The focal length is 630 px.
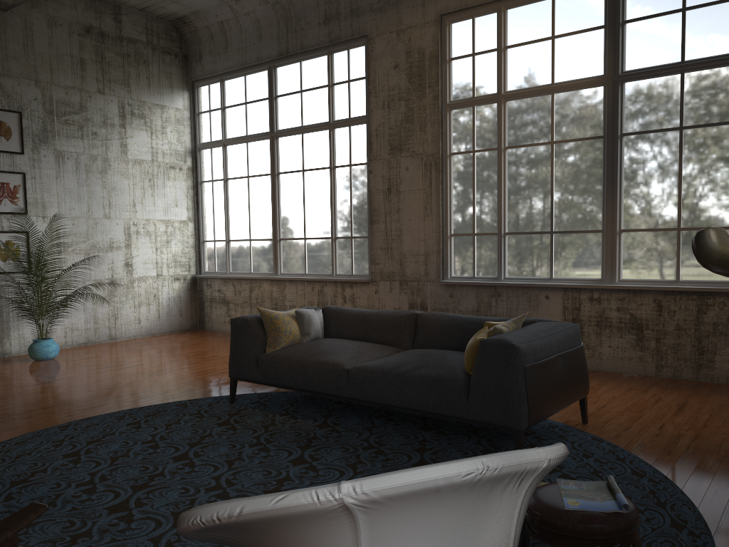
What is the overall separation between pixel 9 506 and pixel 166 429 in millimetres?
1562

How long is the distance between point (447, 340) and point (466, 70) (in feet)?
13.6

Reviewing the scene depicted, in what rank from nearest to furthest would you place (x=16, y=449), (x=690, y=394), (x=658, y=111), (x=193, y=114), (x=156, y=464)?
1. (x=156, y=464)
2. (x=16, y=449)
3. (x=690, y=394)
4. (x=658, y=111)
5. (x=193, y=114)

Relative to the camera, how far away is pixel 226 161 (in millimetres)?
10663

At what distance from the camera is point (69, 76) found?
928 centimetres

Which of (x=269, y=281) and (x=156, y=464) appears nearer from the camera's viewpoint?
(x=156, y=464)

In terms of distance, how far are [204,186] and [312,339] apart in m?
6.14

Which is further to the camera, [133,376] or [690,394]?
[133,376]

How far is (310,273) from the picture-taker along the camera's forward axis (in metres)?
9.72

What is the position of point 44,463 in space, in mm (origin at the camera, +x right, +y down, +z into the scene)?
(-2205, 1167, 4347)

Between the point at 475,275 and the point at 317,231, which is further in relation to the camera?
the point at 317,231

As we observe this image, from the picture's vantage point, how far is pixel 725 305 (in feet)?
20.8

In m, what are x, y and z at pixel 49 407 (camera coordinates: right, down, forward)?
(-2.94, 1.06, 5.89)

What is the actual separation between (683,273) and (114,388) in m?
6.10

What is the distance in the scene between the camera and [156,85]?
10458 mm

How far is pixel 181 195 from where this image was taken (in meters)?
10.9

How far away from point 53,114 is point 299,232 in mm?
3912

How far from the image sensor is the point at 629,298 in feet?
22.5

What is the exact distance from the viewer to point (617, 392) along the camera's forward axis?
6114 mm

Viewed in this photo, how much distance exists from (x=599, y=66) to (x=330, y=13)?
400 cm

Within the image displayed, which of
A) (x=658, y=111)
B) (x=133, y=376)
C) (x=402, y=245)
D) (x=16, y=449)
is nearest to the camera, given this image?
(x=16, y=449)

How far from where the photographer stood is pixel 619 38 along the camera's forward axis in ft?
22.2

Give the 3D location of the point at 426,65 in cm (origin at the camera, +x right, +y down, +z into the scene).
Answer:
(80, -296, 816)
